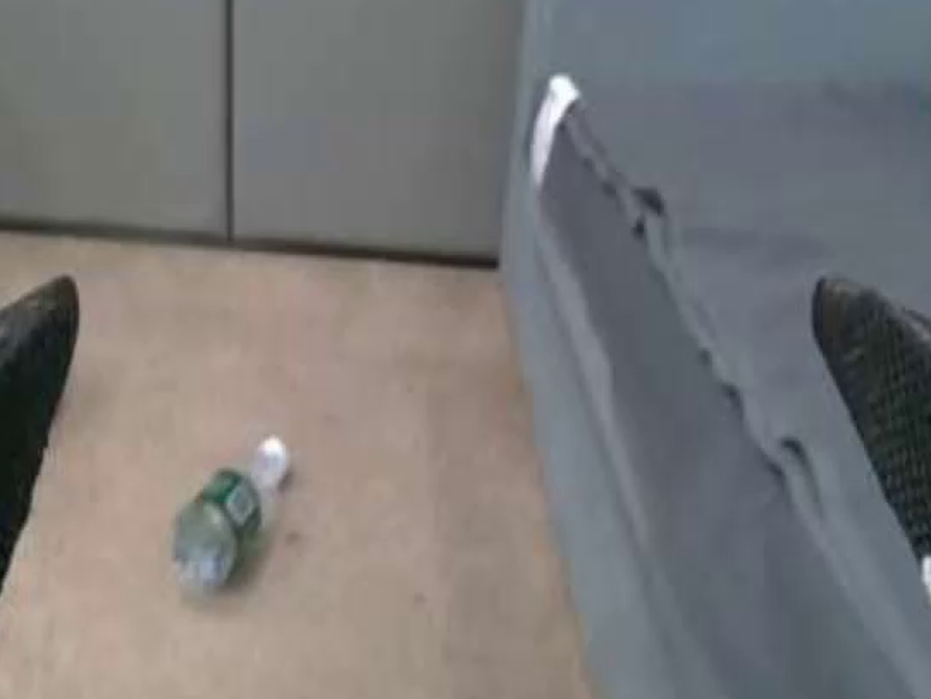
the small crushed plastic bottle at x=222, y=522 longest dimension: 17cm
the small crushed plastic bottle at x=222, y=522 z distance from camera: 73cm
